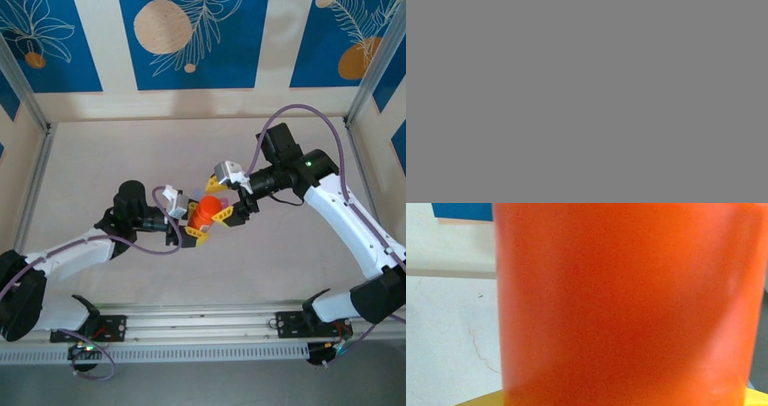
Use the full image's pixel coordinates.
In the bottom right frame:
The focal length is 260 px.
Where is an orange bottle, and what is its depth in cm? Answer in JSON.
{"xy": [630, 304], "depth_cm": 4.7}
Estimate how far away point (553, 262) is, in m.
0.05
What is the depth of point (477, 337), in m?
0.45
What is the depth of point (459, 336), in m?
0.45
